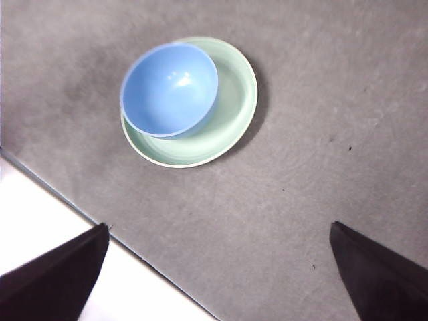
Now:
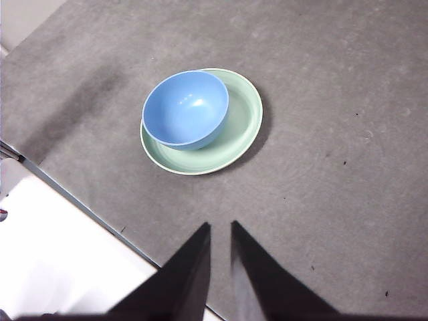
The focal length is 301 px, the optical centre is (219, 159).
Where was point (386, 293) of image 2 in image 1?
hidden
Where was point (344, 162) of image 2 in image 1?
[350, 148]
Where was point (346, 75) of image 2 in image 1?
[354, 41]
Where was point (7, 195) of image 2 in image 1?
out of view
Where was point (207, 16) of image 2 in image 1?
out of view
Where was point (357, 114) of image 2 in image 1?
[365, 90]
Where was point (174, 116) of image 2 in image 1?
[159, 98]
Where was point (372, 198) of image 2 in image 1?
[379, 189]
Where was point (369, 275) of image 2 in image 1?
hidden
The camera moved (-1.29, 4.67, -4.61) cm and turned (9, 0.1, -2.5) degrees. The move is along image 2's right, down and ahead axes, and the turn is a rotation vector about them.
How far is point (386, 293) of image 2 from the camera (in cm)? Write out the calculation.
In image 1: hidden, so can't triangulate
Estimated depth: about 33.7 cm
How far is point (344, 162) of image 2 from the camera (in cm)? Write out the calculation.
In image 1: (350, 148)
Lens distortion: small
Without the rotation = (350, 148) rotated by (-9, -0.1, 2.5) degrees = (350, 201)
Disparity in y = 201 - 162 = 39 px
Pixels from centre = 201 - 159 = 42 px
Depth = (focal length * move down - pixels from centre * move ahead) / disparity = (301 * 4.67 - 42 * (-4.61)) / 39 = (1405.67 - (-193.62)) / 39 = 1599.29 / 39 = 41.0 cm
